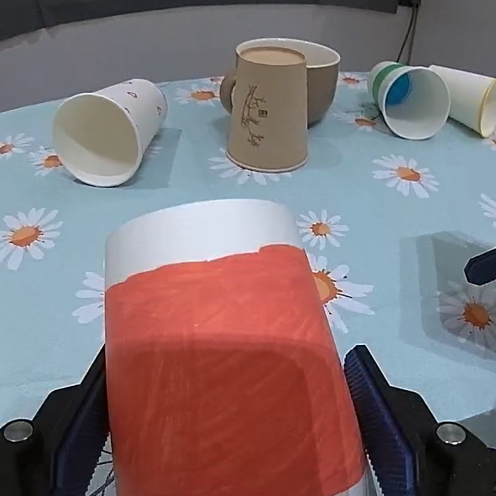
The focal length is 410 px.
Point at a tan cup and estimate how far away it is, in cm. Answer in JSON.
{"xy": [268, 102], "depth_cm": 28.2}
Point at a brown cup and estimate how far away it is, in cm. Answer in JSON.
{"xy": [320, 81], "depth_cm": 32.9}
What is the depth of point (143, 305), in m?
0.084
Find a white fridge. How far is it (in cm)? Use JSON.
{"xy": [489, 12], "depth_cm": 70.3}
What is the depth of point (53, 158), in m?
0.334
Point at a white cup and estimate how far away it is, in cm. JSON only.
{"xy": [102, 132], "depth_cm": 28.3}
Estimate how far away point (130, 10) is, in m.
0.815
